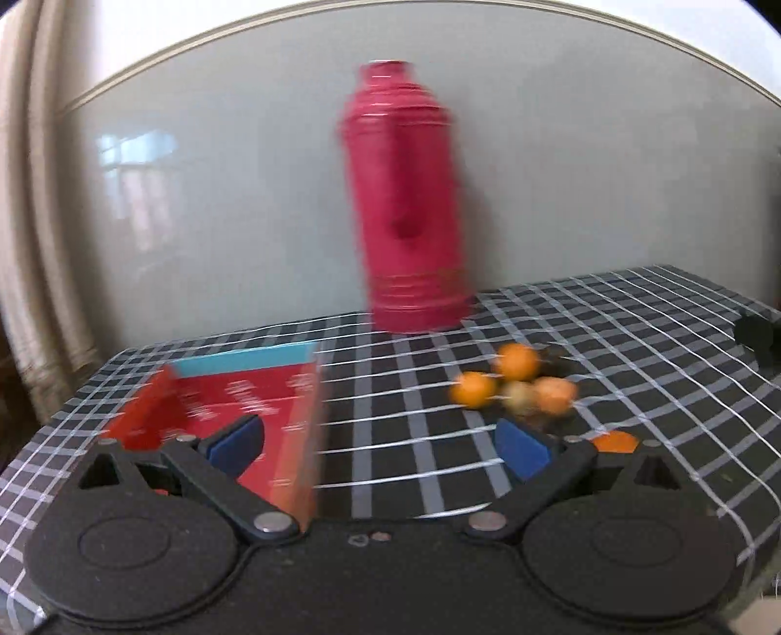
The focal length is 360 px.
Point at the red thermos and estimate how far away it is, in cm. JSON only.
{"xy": [408, 205], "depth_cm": 40.9}
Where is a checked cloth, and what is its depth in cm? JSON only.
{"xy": [635, 342], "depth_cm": 36.3}
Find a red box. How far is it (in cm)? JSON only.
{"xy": [235, 401], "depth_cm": 36.7}
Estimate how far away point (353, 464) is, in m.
0.271
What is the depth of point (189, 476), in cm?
7.0
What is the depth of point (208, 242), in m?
0.573
